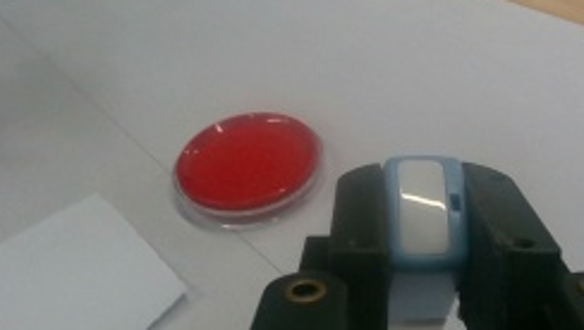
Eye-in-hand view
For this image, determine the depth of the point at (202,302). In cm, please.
23.8
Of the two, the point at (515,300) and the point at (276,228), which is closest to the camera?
point at (515,300)
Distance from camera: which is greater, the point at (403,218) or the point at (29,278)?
point at (29,278)
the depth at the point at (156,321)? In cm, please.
23.4
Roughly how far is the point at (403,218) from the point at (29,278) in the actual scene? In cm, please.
23.1
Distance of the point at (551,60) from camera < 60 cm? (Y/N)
Y
